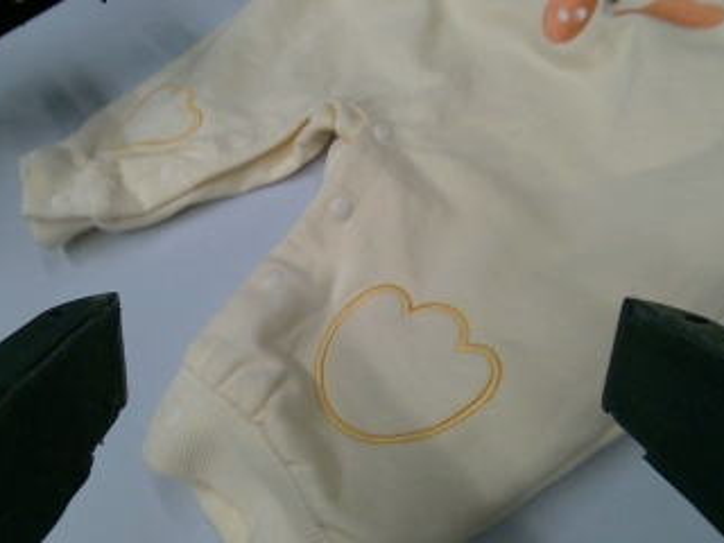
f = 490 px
**Is distance camera to the hem @ 231,476 smaller than 33 centimeters?**
yes

**I'd like the distance from the camera to the surface at 634,96. A rough figure will do.**
approx. 23 centimeters

**Which is the more distant of the surface at 467,114 and the surface at 114,442?**
the surface at 467,114

**Looking at this photo, would you say the surface at 521,378 is nearer to the camera than the surface at 718,444?**
no

**I want to know how far the surface at 358,136 is from the camera. A rough figure will do.**
approx. 23 centimeters

**Give me the direct distance from the surface at 467,114 to the hem @ 231,476. A rough figure will do.**
approx. 19 centimeters

